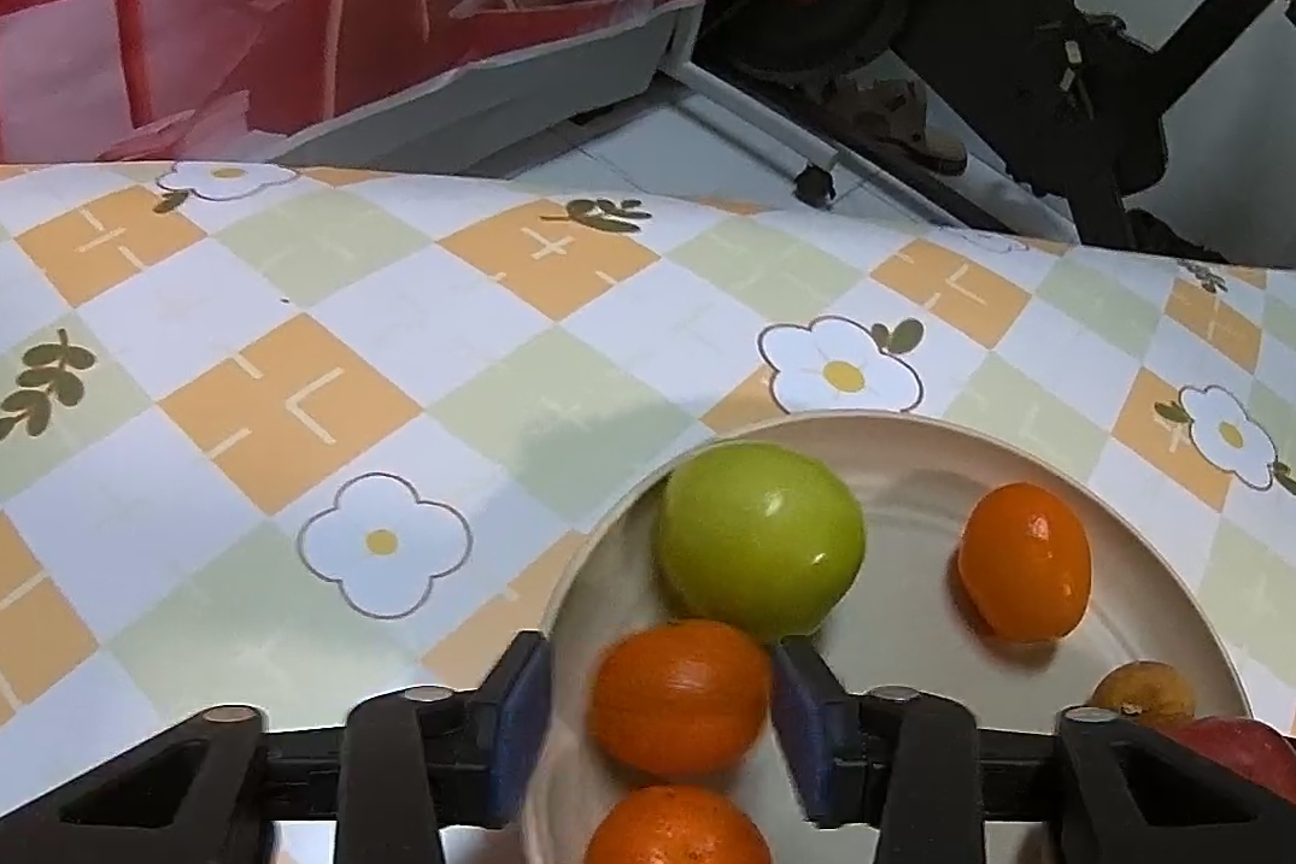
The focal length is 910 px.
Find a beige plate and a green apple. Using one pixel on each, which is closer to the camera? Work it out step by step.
Beige plate: at (899, 626), depth ~ 23.0 cm
Green apple: at (758, 539), depth ~ 19.2 cm
Comparison: 19.2 < 23.0
Closer to the camera: green apple
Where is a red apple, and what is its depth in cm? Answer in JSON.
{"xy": [1241, 745], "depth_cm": 16.1}
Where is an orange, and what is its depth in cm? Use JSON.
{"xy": [664, 842], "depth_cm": 15.7}
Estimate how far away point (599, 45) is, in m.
1.060
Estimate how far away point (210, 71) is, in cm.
63.8
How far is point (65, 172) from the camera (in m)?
0.294
